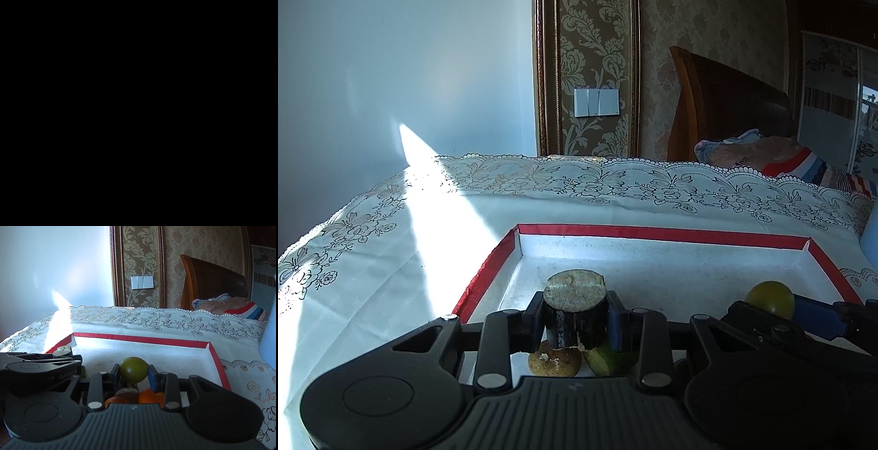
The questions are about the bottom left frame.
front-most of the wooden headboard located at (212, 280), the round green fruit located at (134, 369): the round green fruit
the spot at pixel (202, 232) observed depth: 97 cm
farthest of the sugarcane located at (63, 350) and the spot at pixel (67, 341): the spot at pixel (67, 341)
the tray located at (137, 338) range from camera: 27 cm
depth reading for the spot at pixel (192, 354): 25 cm
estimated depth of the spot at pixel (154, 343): 26 cm
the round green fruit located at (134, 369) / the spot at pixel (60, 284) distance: 84 cm
